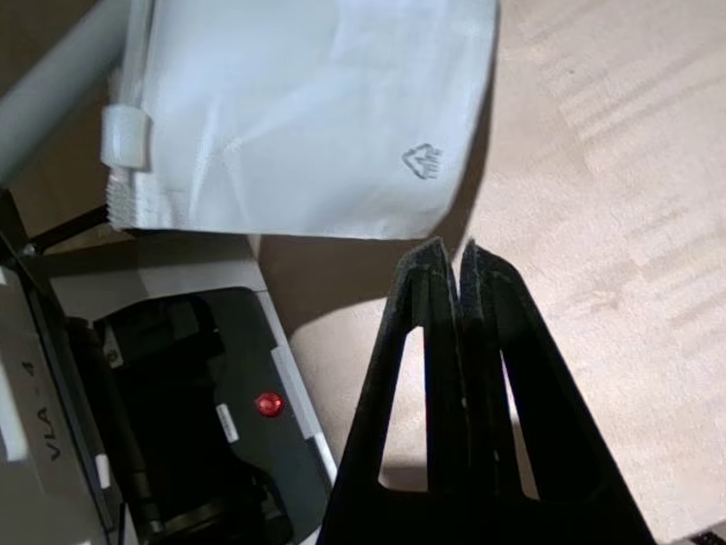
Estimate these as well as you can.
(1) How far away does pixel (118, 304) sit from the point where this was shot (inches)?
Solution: The depth is 33.4 in.
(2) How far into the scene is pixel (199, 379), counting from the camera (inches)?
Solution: I'd say 33.7 in.
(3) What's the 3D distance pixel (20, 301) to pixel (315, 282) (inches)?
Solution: About 10.3 in, straight-line.
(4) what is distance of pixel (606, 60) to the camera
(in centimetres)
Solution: It's roughly 28.3 cm from the lens.
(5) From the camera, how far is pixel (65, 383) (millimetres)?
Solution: About 469 mm.
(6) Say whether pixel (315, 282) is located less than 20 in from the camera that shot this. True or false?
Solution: true
